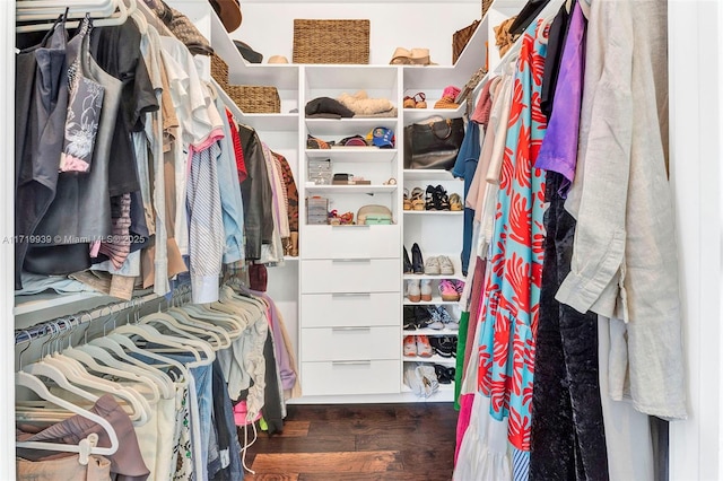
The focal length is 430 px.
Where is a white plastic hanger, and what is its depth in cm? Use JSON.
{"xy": [71, 408], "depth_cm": 99.3}
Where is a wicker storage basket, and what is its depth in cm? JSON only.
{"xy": [331, 41], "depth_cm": 266.4}
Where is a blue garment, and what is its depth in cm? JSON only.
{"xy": [229, 194], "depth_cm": 151.6}
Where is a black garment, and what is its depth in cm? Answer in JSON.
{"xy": [37, 136], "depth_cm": 93.5}
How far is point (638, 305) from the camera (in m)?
0.862
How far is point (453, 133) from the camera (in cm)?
263.8
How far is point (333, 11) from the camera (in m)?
2.968
